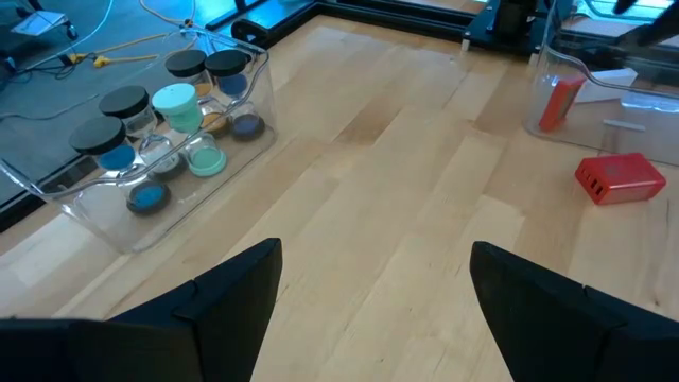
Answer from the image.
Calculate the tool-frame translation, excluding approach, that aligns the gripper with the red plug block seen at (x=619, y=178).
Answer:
right: 259 millimetres, down: 44 millimetres
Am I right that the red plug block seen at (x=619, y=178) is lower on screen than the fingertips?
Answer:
no
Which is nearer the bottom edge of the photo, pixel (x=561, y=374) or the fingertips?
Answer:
pixel (x=561, y=374)
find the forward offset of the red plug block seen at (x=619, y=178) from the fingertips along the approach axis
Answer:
approximately 222 millimetres
